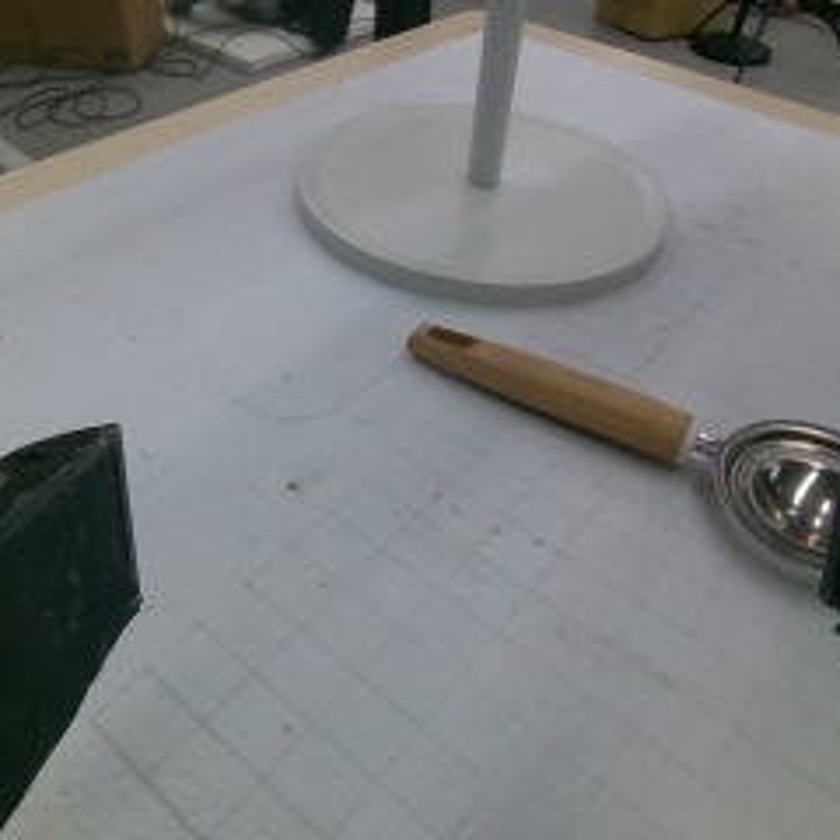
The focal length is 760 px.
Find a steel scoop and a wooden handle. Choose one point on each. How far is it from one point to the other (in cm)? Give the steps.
Steel scoop: pixel (775, 463), depth: about 28.1 cm
Wooden handle: pixel (540, 383), depth: about 30.0 cm
Gap in the image plane: about 9.0 cm
Depth gap = 30.0 - 28.1 = 1.9 cm
Total distance = sqrt(gap in the image plane^2 + depth gap^2) = sqrt(9.0^2 + 1.9^2) = 9.2 cm
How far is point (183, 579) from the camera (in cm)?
24.4
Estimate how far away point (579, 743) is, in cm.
21.4
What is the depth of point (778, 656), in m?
0.238
